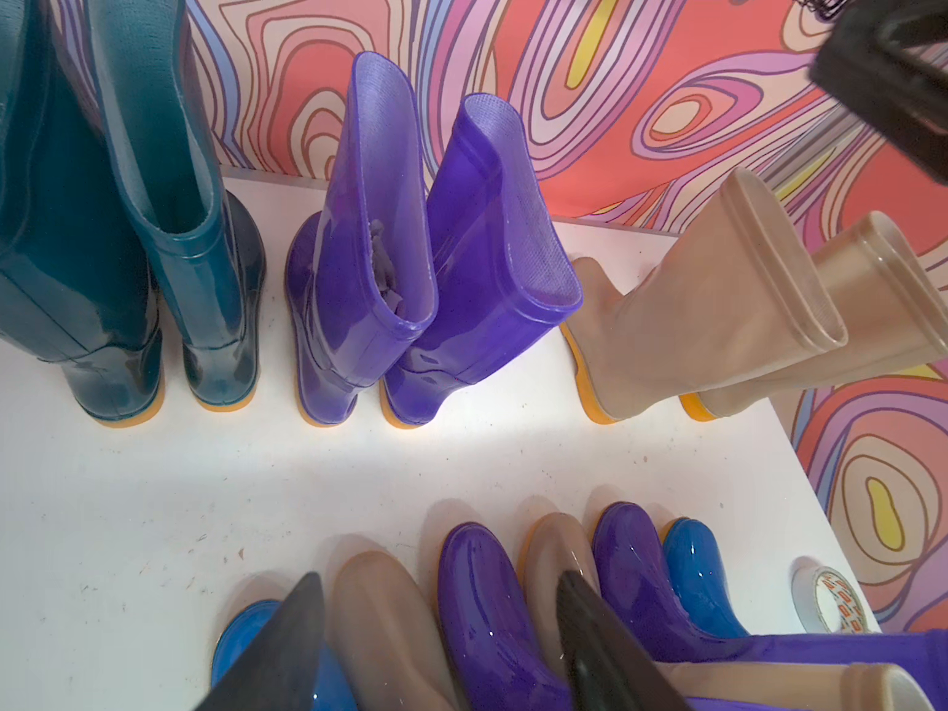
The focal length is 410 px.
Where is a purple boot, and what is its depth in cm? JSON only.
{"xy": [362, 293], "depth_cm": 19.8}
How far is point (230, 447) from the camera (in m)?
0.39
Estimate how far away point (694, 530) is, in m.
0.47
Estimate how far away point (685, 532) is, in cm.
47.4
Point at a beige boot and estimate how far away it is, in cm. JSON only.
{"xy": [730, 311], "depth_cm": 36.3}
